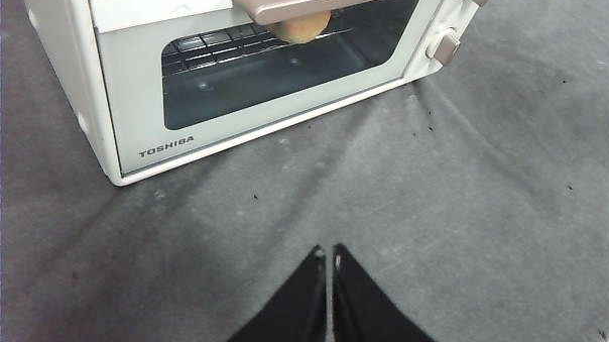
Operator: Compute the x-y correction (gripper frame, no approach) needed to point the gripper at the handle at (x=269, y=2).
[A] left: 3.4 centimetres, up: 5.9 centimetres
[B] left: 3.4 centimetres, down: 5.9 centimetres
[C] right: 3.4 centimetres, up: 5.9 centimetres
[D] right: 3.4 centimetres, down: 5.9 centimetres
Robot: A
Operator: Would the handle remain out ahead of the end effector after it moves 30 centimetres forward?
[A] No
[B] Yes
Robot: A
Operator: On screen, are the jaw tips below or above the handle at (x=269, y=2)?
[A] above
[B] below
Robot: B
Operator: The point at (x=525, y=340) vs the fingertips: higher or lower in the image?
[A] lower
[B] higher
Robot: A
